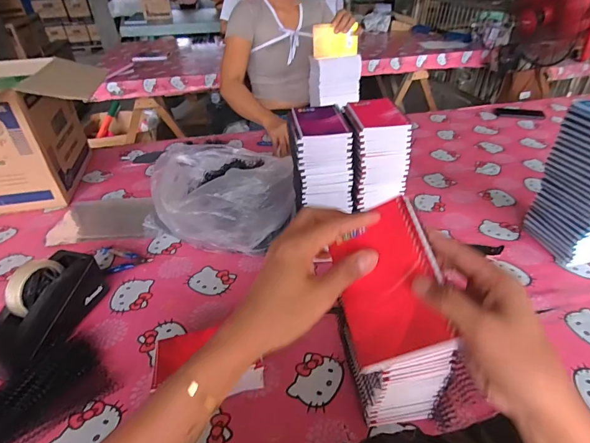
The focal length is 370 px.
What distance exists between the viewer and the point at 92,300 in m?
0.682

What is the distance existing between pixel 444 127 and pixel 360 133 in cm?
87.8

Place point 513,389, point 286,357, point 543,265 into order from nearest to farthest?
point 513,389 → point 286,357 → point 543,265

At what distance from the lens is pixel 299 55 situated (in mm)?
1286

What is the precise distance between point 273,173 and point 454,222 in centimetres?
45.1

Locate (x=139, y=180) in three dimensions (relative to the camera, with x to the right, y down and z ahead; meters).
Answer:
(-0.455, -0.121, 1.090)

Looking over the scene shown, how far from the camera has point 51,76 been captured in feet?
3.141

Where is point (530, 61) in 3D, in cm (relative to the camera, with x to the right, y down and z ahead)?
(139.8, -95.2, 213.9)

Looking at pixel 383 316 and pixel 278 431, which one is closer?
pixel 383 316

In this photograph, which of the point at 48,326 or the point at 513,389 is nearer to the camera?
the point at 513,389

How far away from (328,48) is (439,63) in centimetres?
173.4

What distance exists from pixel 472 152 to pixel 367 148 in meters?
0.714

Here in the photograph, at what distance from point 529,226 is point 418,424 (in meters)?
0.543

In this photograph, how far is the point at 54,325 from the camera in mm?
613

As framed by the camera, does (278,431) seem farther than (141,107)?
No

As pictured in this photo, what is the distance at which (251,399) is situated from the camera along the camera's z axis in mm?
537

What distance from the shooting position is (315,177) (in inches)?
24.99

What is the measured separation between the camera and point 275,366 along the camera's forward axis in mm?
579

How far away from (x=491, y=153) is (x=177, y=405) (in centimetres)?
119.5

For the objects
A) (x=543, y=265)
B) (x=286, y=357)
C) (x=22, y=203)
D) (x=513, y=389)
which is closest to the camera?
(x=513, y=389)

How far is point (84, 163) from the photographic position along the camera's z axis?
1160 mm

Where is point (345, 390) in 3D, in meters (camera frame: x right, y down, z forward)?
(0.076, 0.248, 0.537)

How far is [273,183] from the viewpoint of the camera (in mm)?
726
